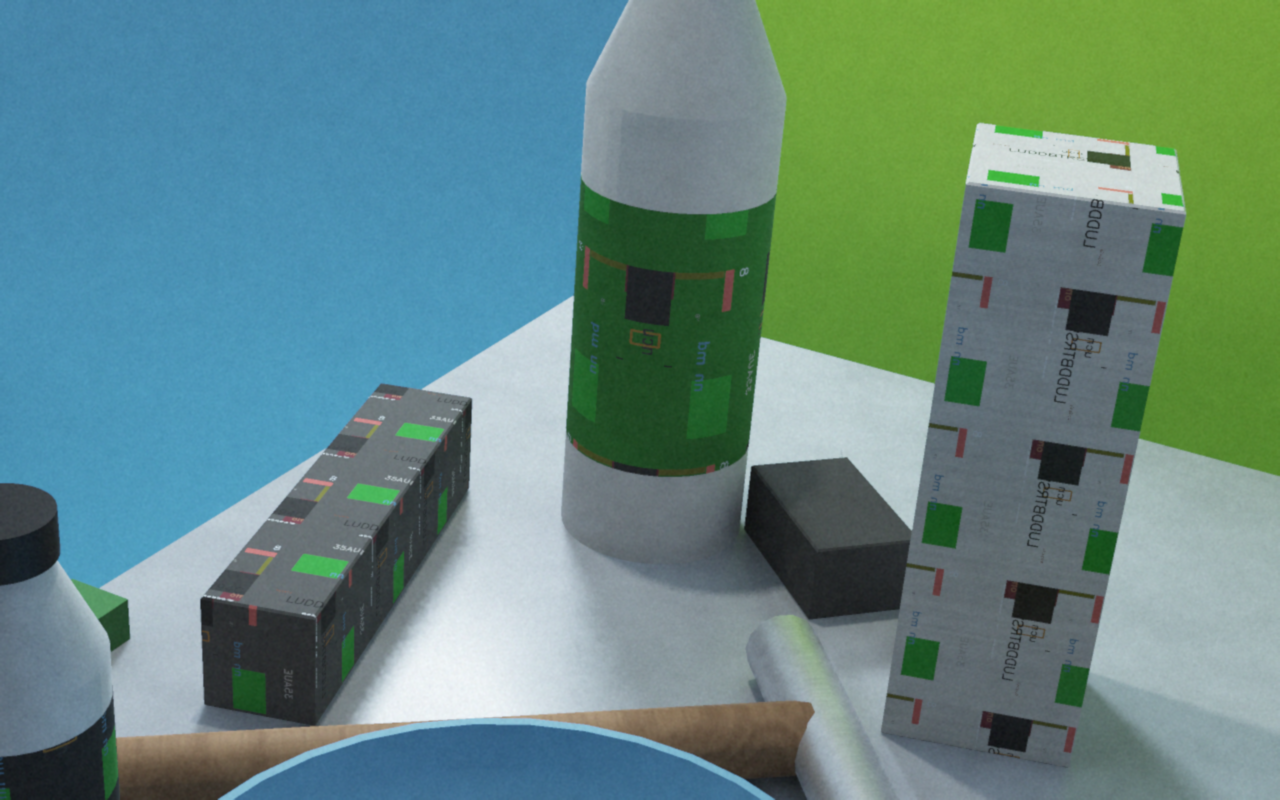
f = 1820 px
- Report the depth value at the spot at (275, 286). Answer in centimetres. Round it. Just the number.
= 254
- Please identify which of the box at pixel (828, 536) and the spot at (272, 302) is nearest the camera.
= box at pixel (828, 536)
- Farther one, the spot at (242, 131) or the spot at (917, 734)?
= spot at (242, 131)
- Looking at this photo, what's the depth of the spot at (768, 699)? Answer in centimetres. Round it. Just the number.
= 63
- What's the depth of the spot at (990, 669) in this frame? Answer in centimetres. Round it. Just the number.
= 62
